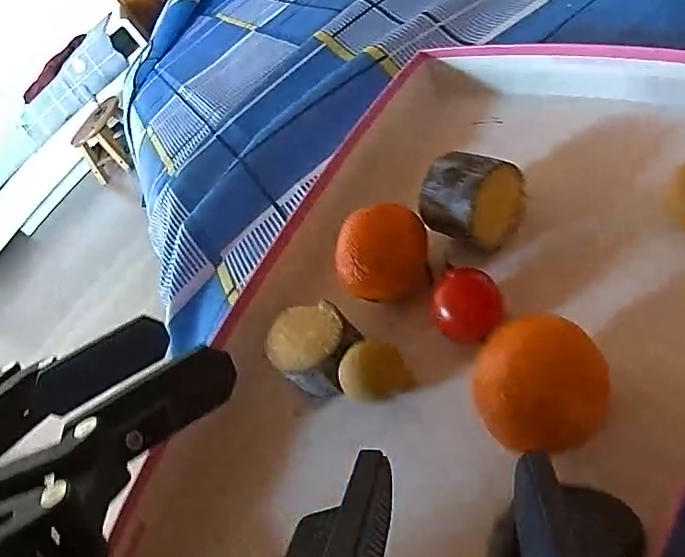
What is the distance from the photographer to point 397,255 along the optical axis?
212mm

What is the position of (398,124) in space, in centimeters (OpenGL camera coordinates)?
(2.7, 8.1, -28.9)

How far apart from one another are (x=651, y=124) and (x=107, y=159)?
2.10 meters

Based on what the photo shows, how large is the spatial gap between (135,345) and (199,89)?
0.40 meters

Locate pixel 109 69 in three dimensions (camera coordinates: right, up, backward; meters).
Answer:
(-0.918, 0.793, -1.937)

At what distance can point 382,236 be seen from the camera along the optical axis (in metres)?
0.21

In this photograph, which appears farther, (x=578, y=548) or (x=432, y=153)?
(x=432, y=153)

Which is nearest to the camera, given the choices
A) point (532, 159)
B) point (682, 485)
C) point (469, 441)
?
point (682, 485)

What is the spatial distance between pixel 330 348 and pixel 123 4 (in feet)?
8.62

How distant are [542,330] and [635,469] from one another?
0.05 m

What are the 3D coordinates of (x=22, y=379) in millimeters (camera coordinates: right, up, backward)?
(-118, -33, -179)

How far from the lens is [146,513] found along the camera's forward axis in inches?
8.71

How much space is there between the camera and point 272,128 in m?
0.34

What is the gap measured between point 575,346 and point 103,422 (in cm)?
12.9

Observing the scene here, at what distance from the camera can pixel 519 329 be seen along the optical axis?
0.15 metres

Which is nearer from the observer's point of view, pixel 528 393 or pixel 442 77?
pixel 528 393

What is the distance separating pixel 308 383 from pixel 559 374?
0.337 feet

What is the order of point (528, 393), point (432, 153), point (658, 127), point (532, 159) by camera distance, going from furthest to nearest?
point (432, 153) > point (532, 159) > point (658, 127) > point (528, 393)

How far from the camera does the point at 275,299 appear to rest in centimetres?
25.7

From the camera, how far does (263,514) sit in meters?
0.21

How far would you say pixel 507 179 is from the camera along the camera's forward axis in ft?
0.68

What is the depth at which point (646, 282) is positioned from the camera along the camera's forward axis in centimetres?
17.8
